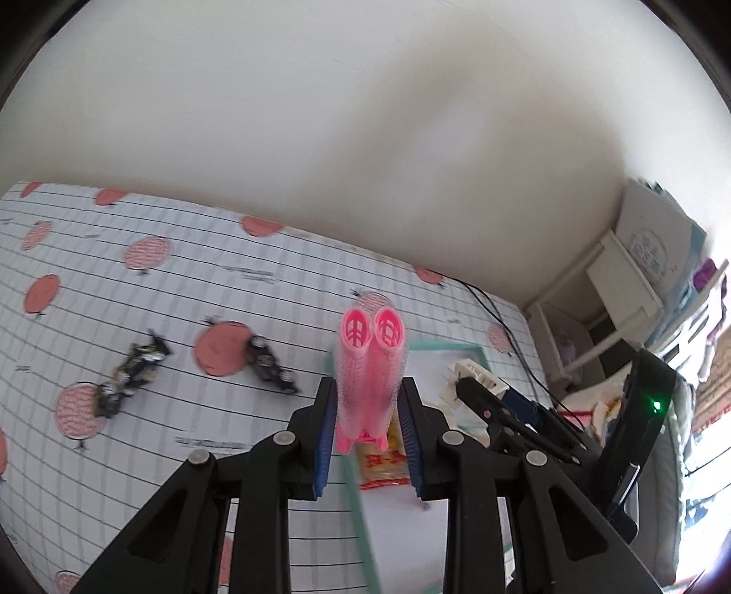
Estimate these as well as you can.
[INFO] depth diff pixel (546,280) - pixel (561,127): 27.5cm
[INFO] nearer the camera, the pink double hair roller clip or pixel (544,284): the pink double hair roller clip
[INFO] checked tablecloth pixel: (159,283)
[INFO] pixel (253,455) camera distance: 6.9cm
